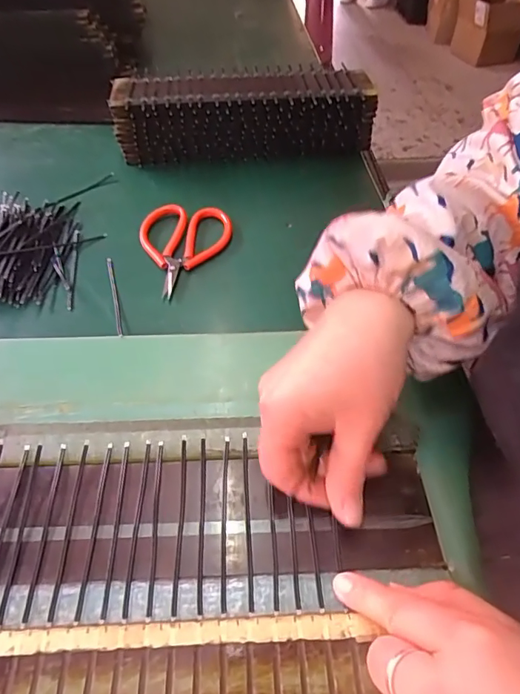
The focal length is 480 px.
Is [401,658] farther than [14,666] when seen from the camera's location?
No

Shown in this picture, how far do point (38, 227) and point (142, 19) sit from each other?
411 mm

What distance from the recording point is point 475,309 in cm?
24.1

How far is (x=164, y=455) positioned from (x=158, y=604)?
0.272ft

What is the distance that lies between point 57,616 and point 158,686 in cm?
6.2

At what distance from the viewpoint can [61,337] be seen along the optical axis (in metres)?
0.36

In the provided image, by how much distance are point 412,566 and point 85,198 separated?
43.4 cm

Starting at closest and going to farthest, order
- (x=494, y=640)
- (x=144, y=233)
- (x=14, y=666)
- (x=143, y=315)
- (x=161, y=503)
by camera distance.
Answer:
(x=494, y=640) < (x=14, y=666) < (x=161, y=503) < (x=143, y=315) < (x=144, y=233)

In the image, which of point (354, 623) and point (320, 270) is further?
point (320, 270)

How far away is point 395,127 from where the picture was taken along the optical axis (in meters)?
2.14

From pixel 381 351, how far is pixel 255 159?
1.149ft

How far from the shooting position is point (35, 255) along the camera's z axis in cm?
41.4

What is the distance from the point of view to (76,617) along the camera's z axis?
9.37 inches

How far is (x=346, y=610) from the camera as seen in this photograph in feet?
0.78

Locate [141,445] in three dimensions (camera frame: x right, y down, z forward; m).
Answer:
(-0.074, 0.061, 0.299)

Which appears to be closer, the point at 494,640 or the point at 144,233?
the point at 494,640

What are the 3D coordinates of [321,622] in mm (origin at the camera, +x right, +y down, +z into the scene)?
(29, 133, 232)

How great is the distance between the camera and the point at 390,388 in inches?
9.42

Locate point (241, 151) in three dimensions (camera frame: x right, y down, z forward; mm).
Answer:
(-19, -205, 506)

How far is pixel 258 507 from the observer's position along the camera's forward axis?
0.28 m

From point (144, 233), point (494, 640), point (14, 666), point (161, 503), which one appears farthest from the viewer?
point (144, 233)

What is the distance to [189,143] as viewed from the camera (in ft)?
1.62

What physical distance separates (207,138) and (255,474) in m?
0.35
